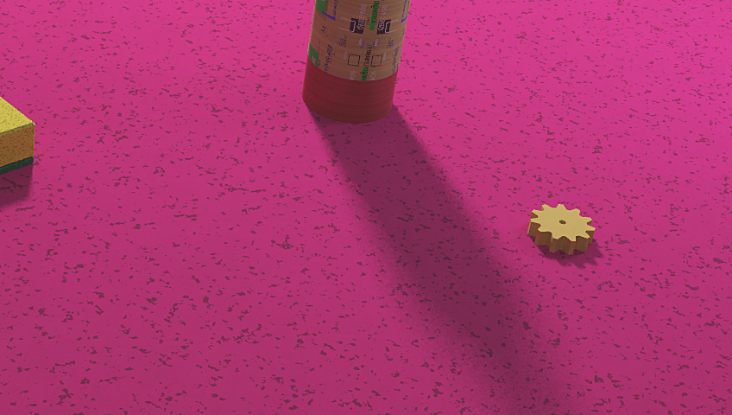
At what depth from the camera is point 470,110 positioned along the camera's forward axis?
58.80 inches

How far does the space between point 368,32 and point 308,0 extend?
231 mm

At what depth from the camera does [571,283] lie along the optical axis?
4.265 ft

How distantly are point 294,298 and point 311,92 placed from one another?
267 mm

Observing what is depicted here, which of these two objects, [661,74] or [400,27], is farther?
[661,74]

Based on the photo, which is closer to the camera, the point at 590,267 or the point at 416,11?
the point at 590,267

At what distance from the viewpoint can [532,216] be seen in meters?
1.352

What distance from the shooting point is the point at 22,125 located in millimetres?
1304

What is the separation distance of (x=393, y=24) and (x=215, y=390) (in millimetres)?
394

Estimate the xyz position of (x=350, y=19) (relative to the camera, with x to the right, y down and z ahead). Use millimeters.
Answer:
(-13, -148, 1396)

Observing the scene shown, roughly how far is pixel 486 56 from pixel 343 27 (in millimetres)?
217

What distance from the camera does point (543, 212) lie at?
1.352m

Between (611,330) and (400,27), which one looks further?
(400,27)

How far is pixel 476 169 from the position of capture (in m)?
1.415

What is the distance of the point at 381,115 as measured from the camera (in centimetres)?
145.8

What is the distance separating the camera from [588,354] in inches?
48.44

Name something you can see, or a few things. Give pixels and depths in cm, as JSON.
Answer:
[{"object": "gear", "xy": [560, 229], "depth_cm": 133.5}]

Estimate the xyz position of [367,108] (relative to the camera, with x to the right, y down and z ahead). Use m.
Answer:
(0.001, -0.081, 1.443)
